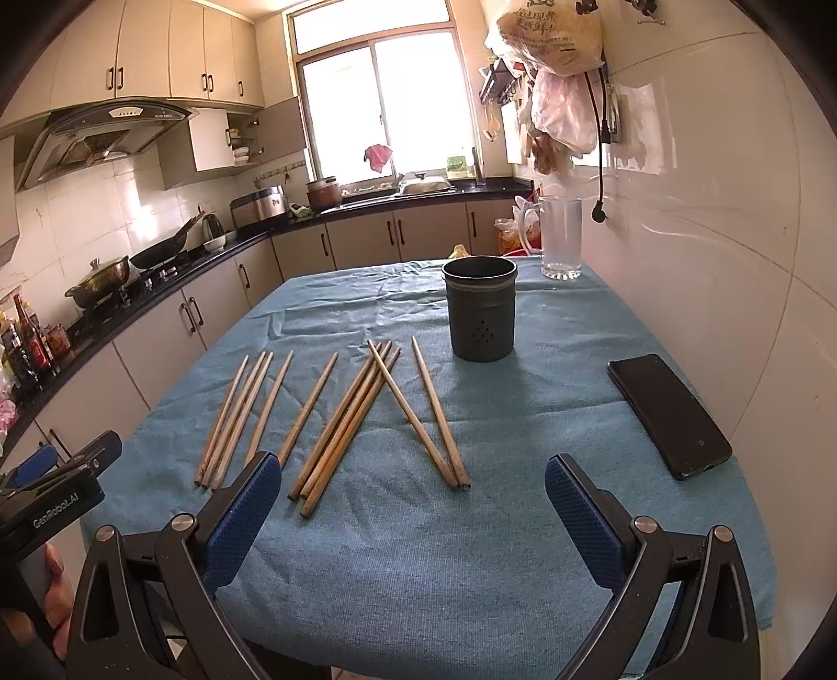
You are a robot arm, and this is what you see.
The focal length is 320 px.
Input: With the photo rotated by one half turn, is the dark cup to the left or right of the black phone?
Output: Right
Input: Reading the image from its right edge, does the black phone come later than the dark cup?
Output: No
